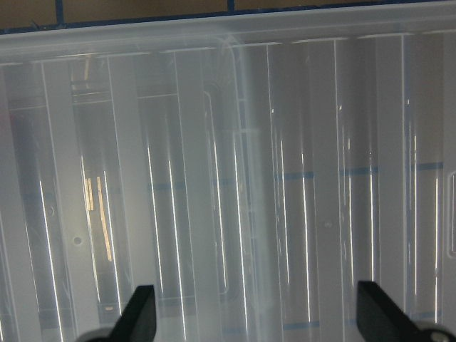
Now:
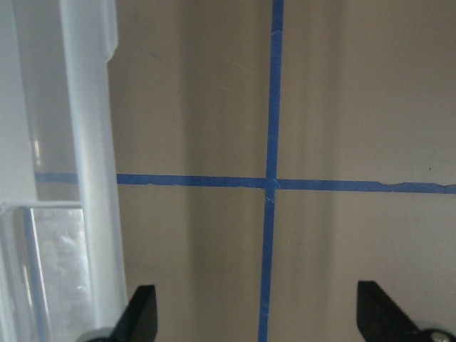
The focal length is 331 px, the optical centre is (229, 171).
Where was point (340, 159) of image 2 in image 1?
[441, 148]
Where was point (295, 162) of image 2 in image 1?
[413, 153]
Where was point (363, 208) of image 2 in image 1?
out of view
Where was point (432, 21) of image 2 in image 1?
out of view
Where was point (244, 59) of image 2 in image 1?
[378, 93]
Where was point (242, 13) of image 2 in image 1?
[376, 67]
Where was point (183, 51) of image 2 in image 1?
[341, 92]
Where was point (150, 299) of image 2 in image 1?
on the gripper
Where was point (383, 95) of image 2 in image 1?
out of view
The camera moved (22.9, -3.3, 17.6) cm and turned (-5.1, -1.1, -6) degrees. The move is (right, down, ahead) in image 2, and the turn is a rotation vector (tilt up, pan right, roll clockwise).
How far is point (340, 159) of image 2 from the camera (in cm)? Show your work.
In image 1: (441, 148)
Lens distortion: small
Corrected for the turn = (441, 148) rotated by (5.1, 1.1, 6) degrees = (454, 141)
Parallax in x = 454 - 340 = 114 px
Pixels from centre = 454 - 229 = 225 px
Depth = (focal length · move right - pixels from centre · move ahead) / parallax = (331 · 22.9 - 225 · 17.6) / 114 = (7579.9 - 3960) / 114 = 3619.9 / 114 = 31.8 cm
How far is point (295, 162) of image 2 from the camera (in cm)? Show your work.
In image 1: (413, 153)
Lens distortion: small
Corrected for the turn = (413, 153) rotated by (5.1, 1.1, 6) degrees = (425, 143)
Parallax in x = 425 - 295 = 130 px
Pixels from centre = 425 - 229 = 196 px
Depth = (focal length · move right - pixels from centre · move ahead) / parallax = (331 · 22.9 - 196 · 17.6) / 130 = (7579.9 - 3449.6) / 130 = 4130.3 / 130 = 31.8 cm
